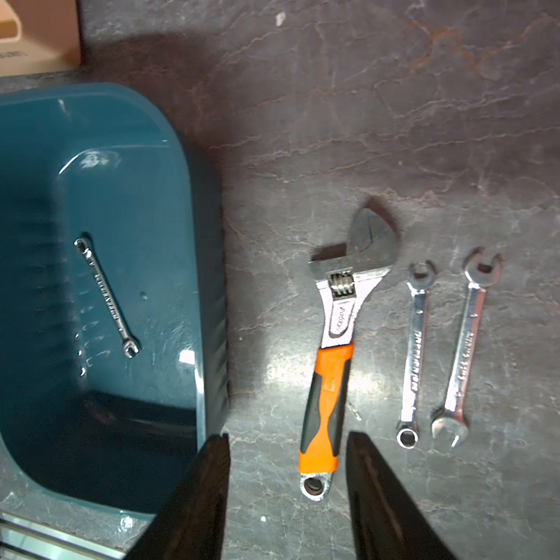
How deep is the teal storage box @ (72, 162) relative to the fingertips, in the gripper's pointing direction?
Around 19.0 cm forward.
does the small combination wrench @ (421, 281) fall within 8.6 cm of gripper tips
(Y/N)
N.
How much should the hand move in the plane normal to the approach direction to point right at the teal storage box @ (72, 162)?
In the tool frame, pointing the fingers straight at the teal storage box @ (72, 162) calls for a shift of 16.6 cm to the left and 5.3 cm up.
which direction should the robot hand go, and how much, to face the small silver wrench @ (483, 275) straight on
Move 11.9 cm to the right and 0.4 cm up.
